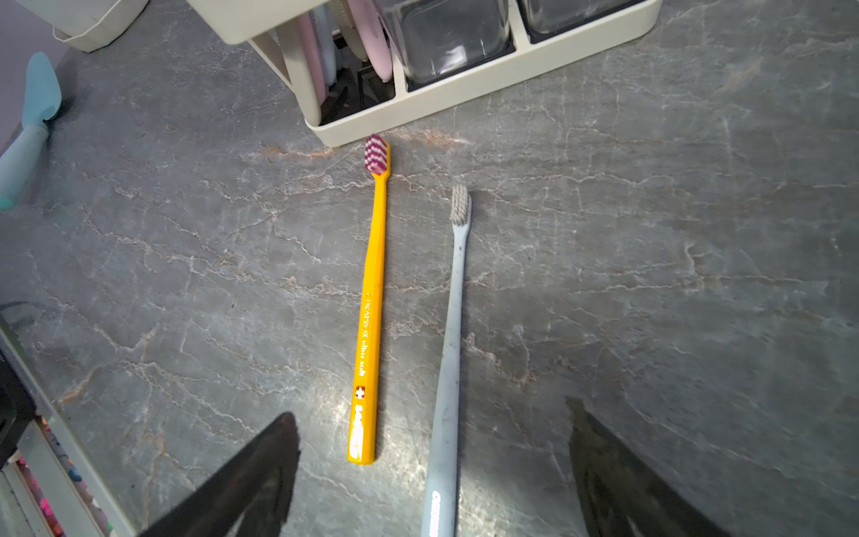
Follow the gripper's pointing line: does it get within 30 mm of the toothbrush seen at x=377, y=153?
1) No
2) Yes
1
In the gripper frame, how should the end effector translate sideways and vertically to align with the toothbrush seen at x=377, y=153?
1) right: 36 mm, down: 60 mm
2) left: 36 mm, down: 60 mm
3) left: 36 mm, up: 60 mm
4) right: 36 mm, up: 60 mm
3
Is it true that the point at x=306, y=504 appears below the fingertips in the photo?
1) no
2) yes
2
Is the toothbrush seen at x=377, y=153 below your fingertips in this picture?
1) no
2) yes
1
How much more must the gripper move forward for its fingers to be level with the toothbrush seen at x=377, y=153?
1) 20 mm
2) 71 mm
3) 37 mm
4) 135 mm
4
